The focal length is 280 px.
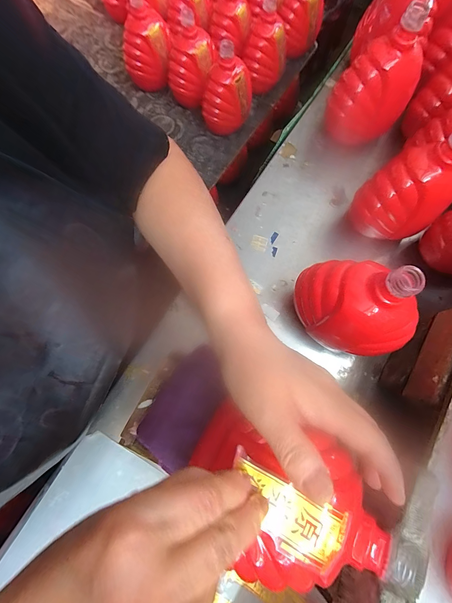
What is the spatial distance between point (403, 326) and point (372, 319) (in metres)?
0.029

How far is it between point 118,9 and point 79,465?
38.91 inches

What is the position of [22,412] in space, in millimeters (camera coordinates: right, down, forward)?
(-143, 78, 211)

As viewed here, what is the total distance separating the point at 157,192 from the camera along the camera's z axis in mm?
278

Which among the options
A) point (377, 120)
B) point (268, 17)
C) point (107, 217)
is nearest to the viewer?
point (107, 217)

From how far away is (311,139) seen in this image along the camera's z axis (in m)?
0.456

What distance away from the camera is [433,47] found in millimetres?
411

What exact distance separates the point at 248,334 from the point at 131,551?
5.25 inches

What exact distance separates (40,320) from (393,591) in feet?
0.984

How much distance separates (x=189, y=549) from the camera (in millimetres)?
131

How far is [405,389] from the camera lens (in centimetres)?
30.3

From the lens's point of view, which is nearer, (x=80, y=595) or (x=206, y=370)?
(x=80, y=595)

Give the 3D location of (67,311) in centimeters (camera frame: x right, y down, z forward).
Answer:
(-11.9, 0.7, 22.1)

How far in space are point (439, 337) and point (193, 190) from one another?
303 millimetres

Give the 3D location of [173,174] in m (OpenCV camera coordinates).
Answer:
(-0.052, -0.127, 0.281)

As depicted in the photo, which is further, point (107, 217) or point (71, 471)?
point (71, 471)

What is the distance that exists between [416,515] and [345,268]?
20.4cm

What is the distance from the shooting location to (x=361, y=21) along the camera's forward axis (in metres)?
0.485

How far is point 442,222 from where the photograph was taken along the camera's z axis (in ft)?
1.180

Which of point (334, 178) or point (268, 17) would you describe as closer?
point (334, 178)

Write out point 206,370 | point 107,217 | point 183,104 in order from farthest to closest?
point 183,104
point 206,370
point 107,217

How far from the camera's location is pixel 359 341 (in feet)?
0.987

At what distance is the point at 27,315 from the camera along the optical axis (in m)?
0.202
